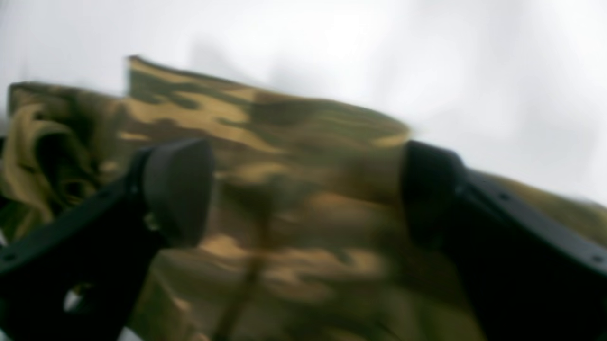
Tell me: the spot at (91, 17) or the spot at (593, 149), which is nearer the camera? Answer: spot at (593, 149)
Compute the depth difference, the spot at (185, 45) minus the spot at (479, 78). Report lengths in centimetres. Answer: 7.5
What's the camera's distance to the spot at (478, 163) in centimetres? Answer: 11.4
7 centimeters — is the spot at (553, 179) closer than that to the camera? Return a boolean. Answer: False
